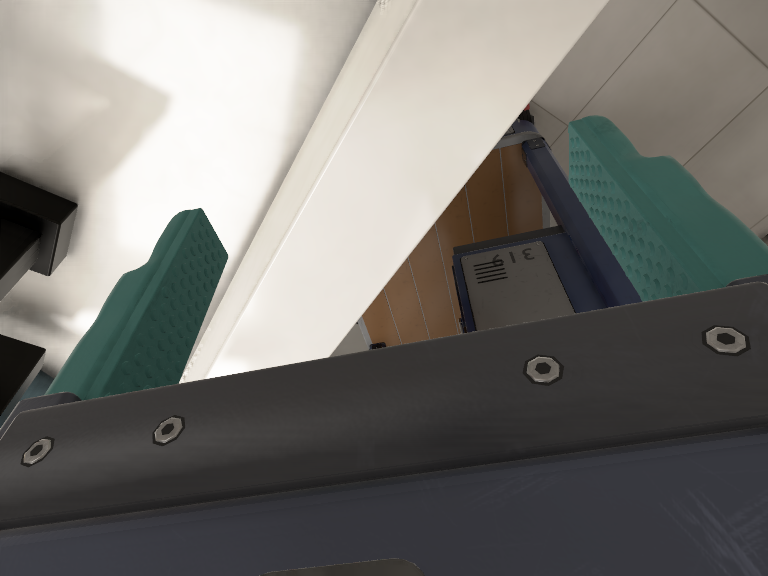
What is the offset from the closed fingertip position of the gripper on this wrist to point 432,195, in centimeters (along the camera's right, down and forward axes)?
(2.3, -1.4, 7.5)

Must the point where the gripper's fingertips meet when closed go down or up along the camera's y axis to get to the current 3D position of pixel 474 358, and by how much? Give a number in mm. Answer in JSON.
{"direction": "down", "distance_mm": 38}

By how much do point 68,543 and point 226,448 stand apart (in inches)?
0.77

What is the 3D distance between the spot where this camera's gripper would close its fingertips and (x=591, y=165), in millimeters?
60

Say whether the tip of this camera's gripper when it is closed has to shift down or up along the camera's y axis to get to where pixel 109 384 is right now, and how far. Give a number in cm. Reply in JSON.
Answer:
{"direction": "down", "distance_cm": 4.8}

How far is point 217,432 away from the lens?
64 mm

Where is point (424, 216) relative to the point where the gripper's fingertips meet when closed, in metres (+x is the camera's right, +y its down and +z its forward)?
(0.020, -0.005, 0.082)

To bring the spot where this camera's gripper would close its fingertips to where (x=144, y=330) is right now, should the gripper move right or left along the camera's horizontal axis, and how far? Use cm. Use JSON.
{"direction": "left", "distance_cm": 5.5}

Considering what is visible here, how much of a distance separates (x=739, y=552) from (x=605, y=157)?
9.6 centimetres

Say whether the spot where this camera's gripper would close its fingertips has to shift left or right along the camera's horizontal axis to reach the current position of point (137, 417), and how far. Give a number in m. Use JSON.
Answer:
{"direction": "left", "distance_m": 0.035}

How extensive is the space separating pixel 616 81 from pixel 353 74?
1.118 metres

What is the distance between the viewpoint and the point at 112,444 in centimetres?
6.7

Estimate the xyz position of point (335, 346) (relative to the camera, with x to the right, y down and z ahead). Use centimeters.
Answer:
(-2.9, 3.5, 29.0)

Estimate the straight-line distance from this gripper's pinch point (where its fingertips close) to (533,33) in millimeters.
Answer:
92

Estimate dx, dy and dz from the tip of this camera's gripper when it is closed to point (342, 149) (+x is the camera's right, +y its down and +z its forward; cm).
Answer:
(-1.7, -3.1, 6.0)

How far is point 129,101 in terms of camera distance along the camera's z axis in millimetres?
333

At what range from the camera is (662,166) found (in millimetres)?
107

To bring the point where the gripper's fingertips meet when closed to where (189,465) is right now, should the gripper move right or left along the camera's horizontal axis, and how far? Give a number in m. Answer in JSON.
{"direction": "left", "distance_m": 0.024}

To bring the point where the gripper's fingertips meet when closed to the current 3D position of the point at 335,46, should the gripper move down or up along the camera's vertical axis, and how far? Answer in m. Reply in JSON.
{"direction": "up", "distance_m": 0.126}

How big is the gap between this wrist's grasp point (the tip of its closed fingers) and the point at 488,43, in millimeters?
82
